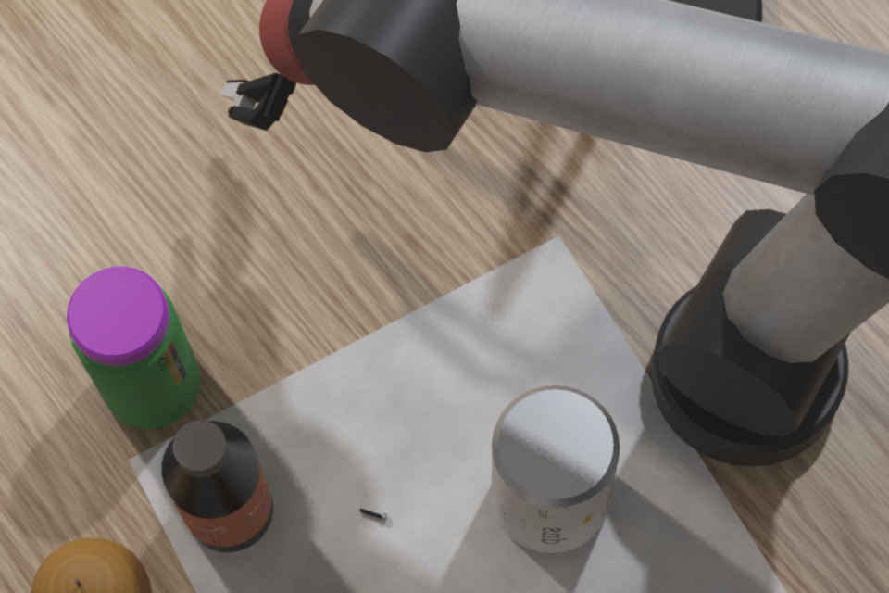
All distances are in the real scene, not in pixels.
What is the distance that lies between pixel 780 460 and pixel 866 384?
3.18 inches

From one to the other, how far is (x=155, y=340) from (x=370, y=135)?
0.26 meters

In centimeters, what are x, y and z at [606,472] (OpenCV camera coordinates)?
(9.2, 10.0, 106.2)

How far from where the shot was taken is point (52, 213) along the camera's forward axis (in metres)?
1.26

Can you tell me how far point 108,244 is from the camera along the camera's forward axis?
1.25m

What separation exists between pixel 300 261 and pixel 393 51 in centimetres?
38.0

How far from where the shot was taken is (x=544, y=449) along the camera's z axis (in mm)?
1068

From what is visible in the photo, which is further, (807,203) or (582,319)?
(582,319)

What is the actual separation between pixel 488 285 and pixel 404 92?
1.128 ft

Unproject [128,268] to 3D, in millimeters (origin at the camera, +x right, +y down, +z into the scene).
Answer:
(-187, -17, 1101)

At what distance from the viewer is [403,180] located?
1.26m

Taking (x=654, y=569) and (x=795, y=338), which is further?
(x=654, y=569)

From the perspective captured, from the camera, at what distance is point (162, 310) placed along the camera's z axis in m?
1.09

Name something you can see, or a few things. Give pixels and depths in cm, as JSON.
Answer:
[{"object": "jar", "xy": [133, 346], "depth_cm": 108.1}, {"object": "bottle", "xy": [218, 485], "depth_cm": 106.8}]

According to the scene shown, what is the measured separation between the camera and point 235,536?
44.62 inches

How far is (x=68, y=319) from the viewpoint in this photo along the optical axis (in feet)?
3.58

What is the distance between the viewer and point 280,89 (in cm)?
107.7
